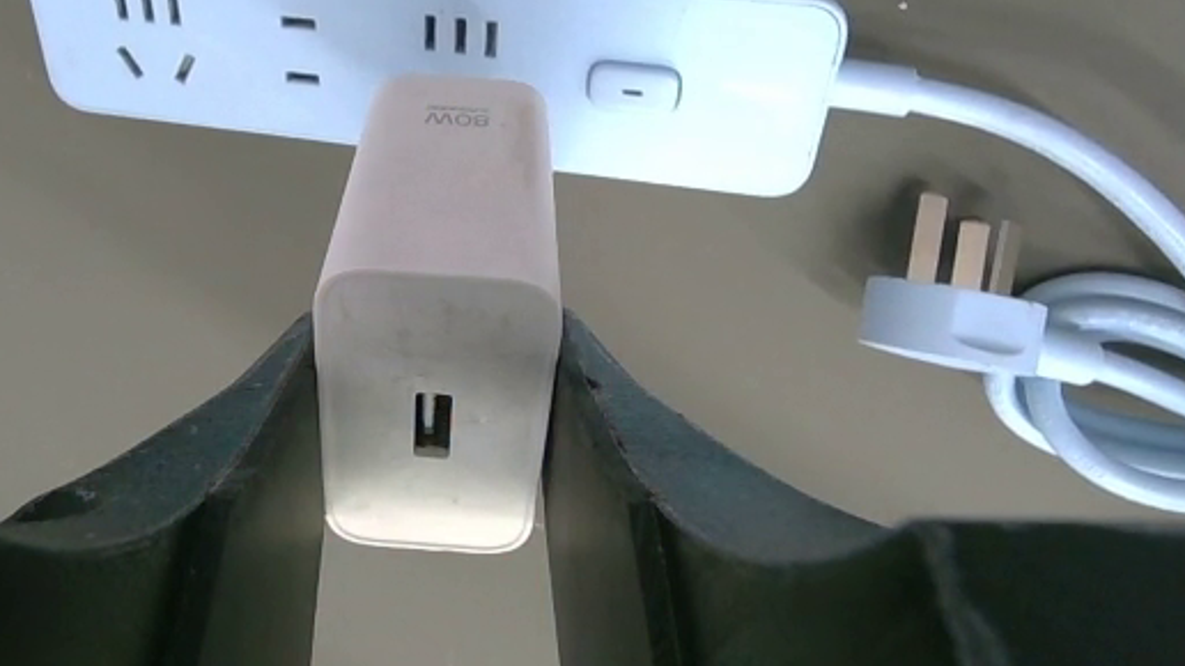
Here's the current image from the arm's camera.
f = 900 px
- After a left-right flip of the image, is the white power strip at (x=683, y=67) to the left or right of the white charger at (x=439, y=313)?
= left
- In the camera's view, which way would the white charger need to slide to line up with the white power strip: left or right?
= right
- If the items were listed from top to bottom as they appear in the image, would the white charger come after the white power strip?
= yes
